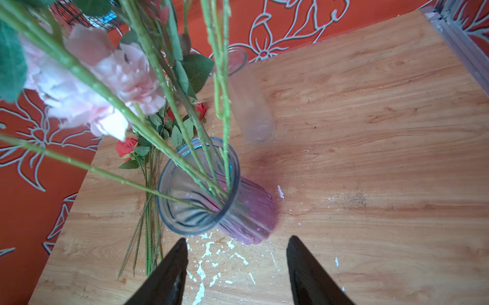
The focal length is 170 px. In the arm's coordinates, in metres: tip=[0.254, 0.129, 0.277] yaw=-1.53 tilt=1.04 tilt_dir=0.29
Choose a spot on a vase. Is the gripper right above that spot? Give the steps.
Vase: pixel (245, 216)
Going straight down, the gripper lands at: (295, 249)
Error right in the image: about -0.046 m
Error up in the image: about 0.037 m
Image right, in the arm's axes = (cos(yaw), sin(yaw)) = (cos(-1.53), sin(-1.53)) = (0.041, -0.999)
Image up, in the arm's axes = (-sin(yaw), cos(yaw)) = (0.999, 0.041)
Move = error right * image right + error up * image up = -0.046 * (0.041, -0.999) + 0.037 * (0.999, 0.041) = (0.035, 0.047) m
Goal = tip + move = (0.254, 0.129) + (0.035, 0.047) = (0.289, 0.176) m
Distance to move = sqrt(0.035^2 + 0.047^2) = 0.059 m
Lined up (within 0.02 m)? 0.059 >= 0.02, so no
